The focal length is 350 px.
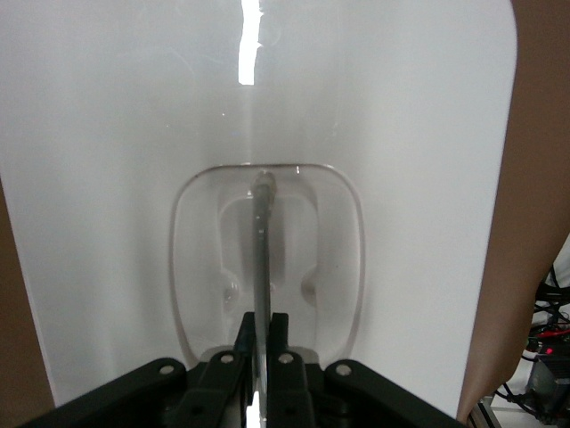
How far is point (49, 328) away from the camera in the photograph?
238mm

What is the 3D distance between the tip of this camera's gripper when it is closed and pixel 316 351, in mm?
82

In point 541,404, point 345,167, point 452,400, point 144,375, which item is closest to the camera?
point 144,375

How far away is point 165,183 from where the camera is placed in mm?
208

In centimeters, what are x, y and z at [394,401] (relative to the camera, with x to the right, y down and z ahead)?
(3.0, 5.1, 9.5)

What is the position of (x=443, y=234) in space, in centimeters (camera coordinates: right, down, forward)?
(9.9, 1.0, 21.9)

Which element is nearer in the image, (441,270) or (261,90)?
(261,90)

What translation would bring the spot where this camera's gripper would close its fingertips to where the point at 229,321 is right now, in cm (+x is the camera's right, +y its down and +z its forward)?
(-2.9, 0.7, 6.5)

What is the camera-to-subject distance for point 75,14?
175 mm

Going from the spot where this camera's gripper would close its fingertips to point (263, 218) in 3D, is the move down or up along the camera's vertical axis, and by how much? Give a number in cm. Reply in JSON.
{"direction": "up", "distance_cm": 6.2}

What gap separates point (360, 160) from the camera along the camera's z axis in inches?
8.13

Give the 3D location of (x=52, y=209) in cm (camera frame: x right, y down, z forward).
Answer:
(-14.3, -0.5, 20.8)

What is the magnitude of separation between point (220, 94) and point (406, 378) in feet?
0.755

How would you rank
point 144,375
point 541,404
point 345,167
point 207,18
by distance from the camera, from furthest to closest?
point 541,404 > point 345,167 > point 207,18 > point 144,375

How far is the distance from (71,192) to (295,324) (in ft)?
0.532

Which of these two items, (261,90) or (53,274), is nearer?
(261,90)

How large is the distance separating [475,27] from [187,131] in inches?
6.53

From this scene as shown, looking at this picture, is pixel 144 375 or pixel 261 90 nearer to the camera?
pixel 144 375

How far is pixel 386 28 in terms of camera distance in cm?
18.3

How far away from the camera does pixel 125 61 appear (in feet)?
0.612

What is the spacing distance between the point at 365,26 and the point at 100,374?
28.6 cm

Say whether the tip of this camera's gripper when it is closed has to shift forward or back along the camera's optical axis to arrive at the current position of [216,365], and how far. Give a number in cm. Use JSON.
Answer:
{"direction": "back", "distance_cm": 4.8}

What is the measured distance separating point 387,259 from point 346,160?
7.1 centimetres

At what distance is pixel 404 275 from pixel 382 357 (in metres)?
0.063

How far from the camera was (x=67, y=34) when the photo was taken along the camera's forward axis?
7.02 inches

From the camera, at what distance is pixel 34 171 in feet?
0.653

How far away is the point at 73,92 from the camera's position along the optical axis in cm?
18.9
